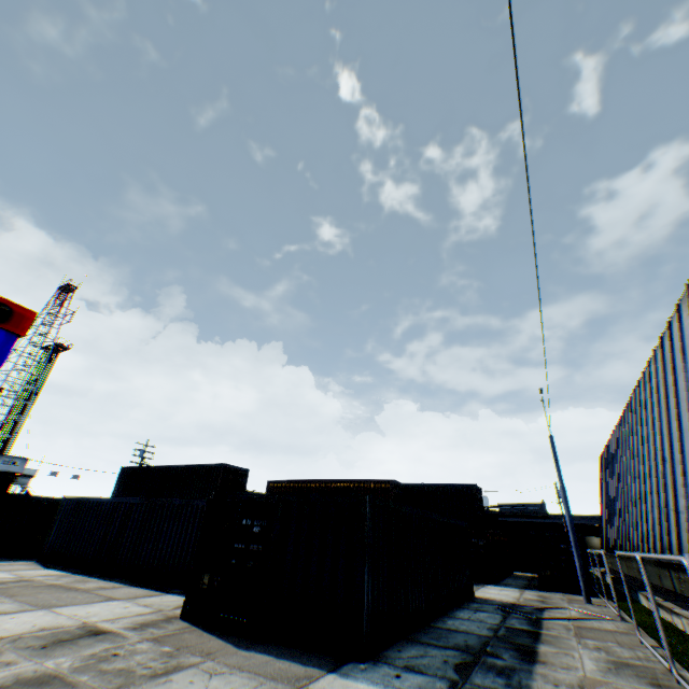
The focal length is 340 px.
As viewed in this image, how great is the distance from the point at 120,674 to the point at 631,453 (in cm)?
2720

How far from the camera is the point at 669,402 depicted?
15086 mm

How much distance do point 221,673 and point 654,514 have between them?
20.6 metres

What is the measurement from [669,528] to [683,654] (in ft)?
25.7

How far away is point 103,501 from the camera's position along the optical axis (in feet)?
55.5

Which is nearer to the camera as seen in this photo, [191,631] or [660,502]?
[191,631]

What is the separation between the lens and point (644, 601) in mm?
16281

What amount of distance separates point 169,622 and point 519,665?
7.97 metres

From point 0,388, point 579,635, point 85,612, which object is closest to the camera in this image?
point 85,612

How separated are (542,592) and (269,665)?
61.7 feet

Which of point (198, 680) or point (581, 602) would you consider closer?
point (198, 680)

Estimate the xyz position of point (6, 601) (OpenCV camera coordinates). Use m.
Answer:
(-9.15, 6.96, 9.34)

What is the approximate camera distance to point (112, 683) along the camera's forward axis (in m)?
5.16

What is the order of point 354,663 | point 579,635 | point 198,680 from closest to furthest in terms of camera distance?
point 198,680, point 354,663, point 579,635

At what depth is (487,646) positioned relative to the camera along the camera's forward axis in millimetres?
8258

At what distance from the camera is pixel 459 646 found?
8102 millimetres

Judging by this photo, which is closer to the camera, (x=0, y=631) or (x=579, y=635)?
(x=0, y=631)

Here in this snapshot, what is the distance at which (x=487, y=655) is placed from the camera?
762 cm

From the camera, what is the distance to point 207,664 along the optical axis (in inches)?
239

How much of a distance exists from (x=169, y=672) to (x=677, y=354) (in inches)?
760

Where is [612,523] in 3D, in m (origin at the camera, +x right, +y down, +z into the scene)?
(21.89, 14.67, 28.19)

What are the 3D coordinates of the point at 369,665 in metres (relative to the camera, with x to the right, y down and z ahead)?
(0.48, 6.09, 6.53)

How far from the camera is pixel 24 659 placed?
18.9ft
